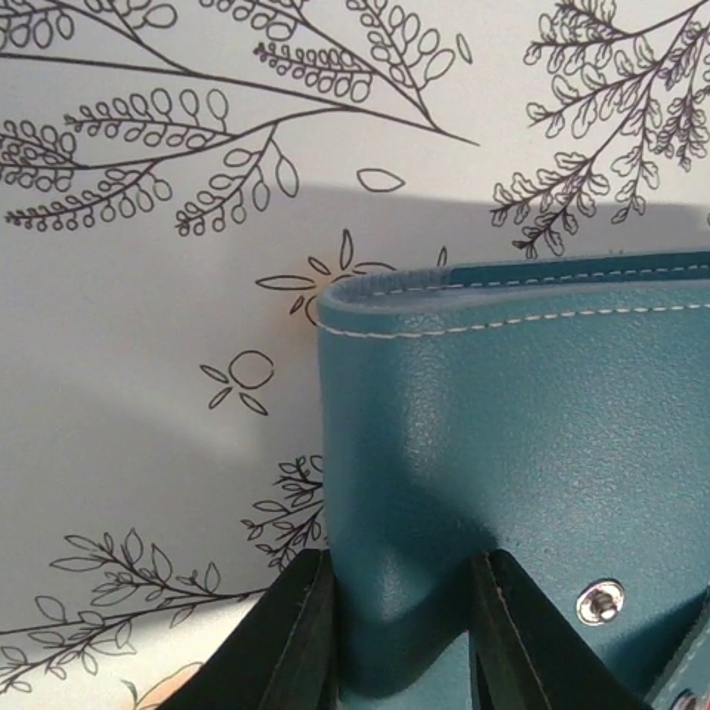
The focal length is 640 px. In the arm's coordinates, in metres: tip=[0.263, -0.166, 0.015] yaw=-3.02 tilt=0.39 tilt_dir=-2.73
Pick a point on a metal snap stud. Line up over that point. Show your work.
Metal snap stud: at (598, 605)
Spot straight below the gripper: (406, 584)
Offset right in the image ≈ 0.031 m
Offset up in the image ≈ -0.009 m
Image right, in the arm's axes = (cos(yaw), sin(yaw)) = (cos(-3.02), sin(-3.02)) = (-0.993, -0.121)
Image up, in the arm's axes = (-sin(yaw), cos(yaw)) = (0.121, -0.993)
Move = offset right * image right + offset up * image up = 0.031 * (-0.993, -0.121) + (-0.009) * (0.121, -0.993) = (-0.032, 0.005) m
Goal = tip + move = (0.263, -0.166) + (-0.032, 0.005) = (0.231, -0.161) m
Distance to move = sqrt((-0.032)^2 + 0.005^2) = 0.032 m
Lined up to begin with (within 0.02 m)? 0.032 >= 0.02, so no
